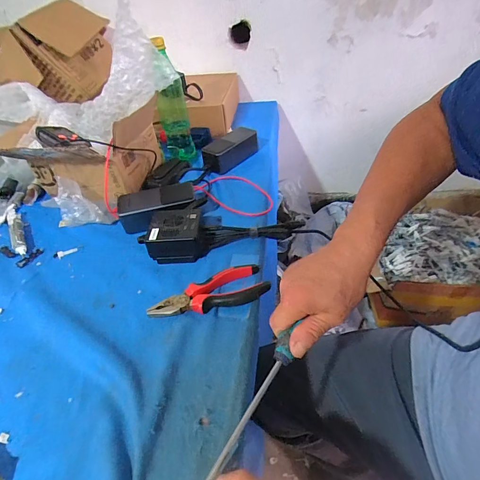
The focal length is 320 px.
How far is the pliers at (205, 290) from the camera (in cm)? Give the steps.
Opposite edges: (146, 313), (270, 283)
Actual span across the line of sight ≈ 17.1 cm
Span in the image = √((270 - 146)² + (313 - 283)²) = 128 px
Distance from the camera = focal length × actual span / span in the image = 320 × 17.1 / 128 = 42.8 cm
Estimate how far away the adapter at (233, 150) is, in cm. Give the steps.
Opposite edges: (204, 166), (256, 131)
Actual span across the line of sight ≈ 13.4 cm
Span in the image = √((256 - 204)² + (166 - 131)²) = 63 px
Distance from the camera = focal length × actual span / span in the image = 320 × 13.4 / 63 = 68.1 cm
